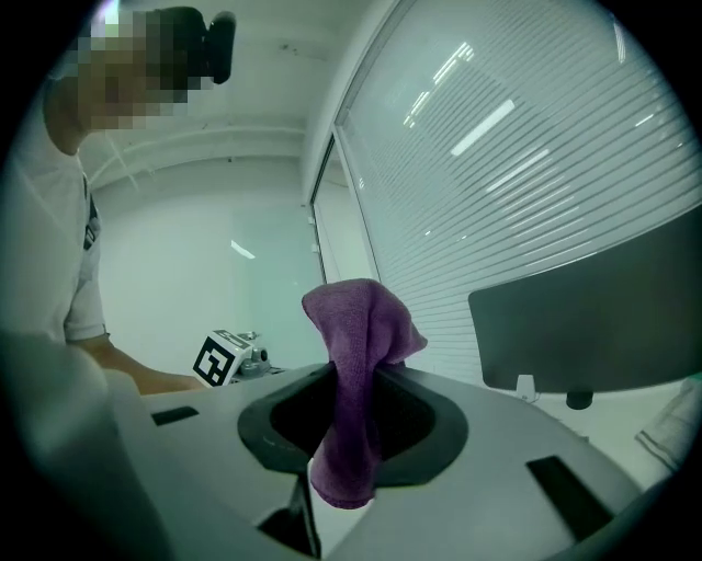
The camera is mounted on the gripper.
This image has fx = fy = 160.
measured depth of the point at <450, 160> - 38 cm.
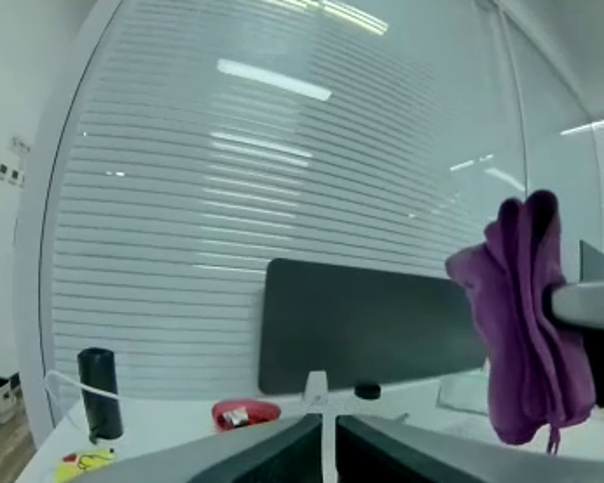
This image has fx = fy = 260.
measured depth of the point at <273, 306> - 42 cm.
